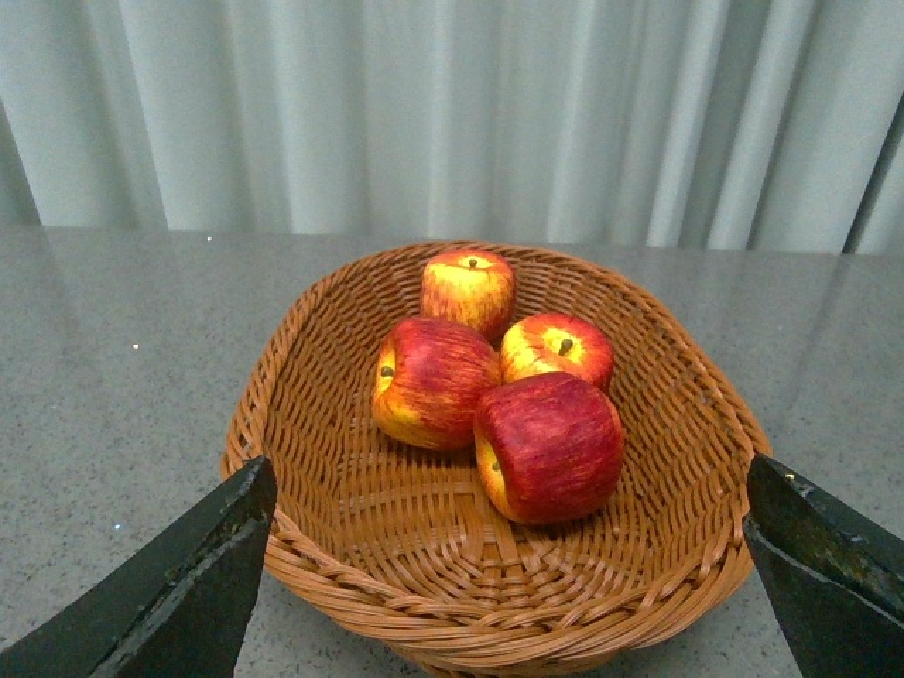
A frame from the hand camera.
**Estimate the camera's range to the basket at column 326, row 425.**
319 millimeters.

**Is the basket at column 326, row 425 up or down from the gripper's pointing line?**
Down.

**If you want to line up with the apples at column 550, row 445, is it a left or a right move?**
Right.

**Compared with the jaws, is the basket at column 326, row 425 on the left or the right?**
Left.

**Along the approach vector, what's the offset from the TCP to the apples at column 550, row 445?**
106 millimeters.

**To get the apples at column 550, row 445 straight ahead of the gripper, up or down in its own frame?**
Down.

